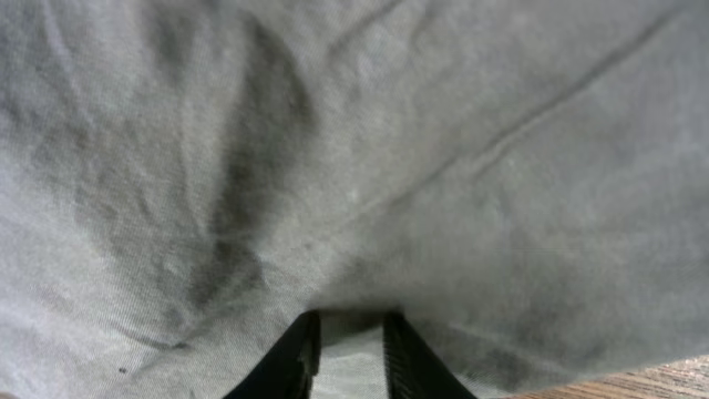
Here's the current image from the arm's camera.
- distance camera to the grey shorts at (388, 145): 8.4cm.
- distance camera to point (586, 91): 7.0cm.
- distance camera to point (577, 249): 8.1cm.
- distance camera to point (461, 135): 8.0cm.
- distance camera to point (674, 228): 7.3cm.
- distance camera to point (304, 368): 7.4cm.
